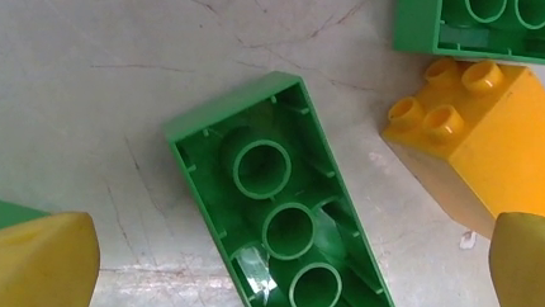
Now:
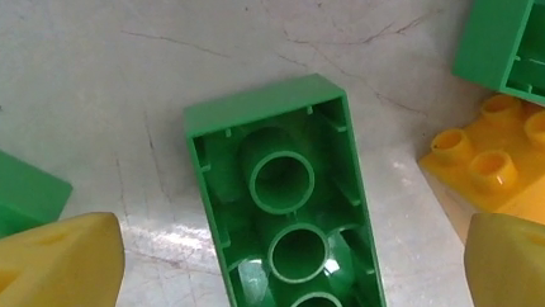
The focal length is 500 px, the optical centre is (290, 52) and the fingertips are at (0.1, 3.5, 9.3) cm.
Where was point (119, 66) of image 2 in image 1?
[94, 98]
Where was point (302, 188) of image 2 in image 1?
[281, 172]
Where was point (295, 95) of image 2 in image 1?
[259, 90]
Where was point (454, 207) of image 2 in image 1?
[419, 166]
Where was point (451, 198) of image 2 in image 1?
[414, 158]
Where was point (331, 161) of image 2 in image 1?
[302, 145]
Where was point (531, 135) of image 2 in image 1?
[468, 85]
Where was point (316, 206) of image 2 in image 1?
[297, 188]
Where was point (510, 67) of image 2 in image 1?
[437, 31]
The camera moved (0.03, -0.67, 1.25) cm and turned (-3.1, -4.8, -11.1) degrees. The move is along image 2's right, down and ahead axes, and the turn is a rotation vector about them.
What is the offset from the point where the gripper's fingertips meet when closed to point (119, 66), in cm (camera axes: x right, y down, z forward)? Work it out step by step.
In image 1: (94, 98)
Lens distortion: small
Without the rotation = (94, 98) rotated by (3.1, 4.8, 11.1) degrees = (139, 37)
Shift in y = 37 - 66 = -29 px
Pixels from centre = 37 - 52 = -15 px
Depth = (focal length * move down - pixels from centre * move ahead) / shift = (500 * (-0.67) - (-15) * 1.25) / (-29) = (-335 - (-18.75)) / (-29) = -316.25 / (-29) = 10.9 cm
Right of the camera = (x - centre x) * depth / focal length = (119 - 290) * 10.9 / 500 = -3.7 cm
Down from the camera = (y - centre y) * depth / focal length = (66 - 52) * 10.9 / 500 = 0.3 cm
From the fingertips = (right, down, depth) - fingertips = (-3.7, 0.3, 10.9) - (0.1, 3.5, 9.3) = (-3.8, -3.2, 1.6) cm
Would the fingertips close on that exact spot? no
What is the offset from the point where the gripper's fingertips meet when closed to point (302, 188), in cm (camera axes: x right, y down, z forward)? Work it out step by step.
In image 1: (281, 172)
Lens distortion: small
Without the rotation = (281, 172) rotated by (3.1, 4.8, 11.1) degrees = (302, 144)
Shift in y = 144 - 188 = -44 px
Pixels from centre = 144 - 52 = 92 px
Depth = (focal length * move down - pixels from centre * move ahead) / shift = (500 * (-0.67) - 92 * 1.25) / (-44) = (-335 - 115) / (-44) = -450 / (-44) = 10.2 cm
Right of the camera = (x - centre x) * depth / focal length = (302 - 290) * 10.2 / 500 = 0.2 cm
Down from the camera = (y - centre y) * depth / focal length = (188 - 52) * 10.2 / 500 = 2.8 cm
From the fingertips = (right, down, depth) - fingertips = (0.2, 2.8, 10.2) - (0.1, 3.5, 9.3) = (0.1, -0.7, 0.9) cm
Would the fingertips close on that exact spot? maybe
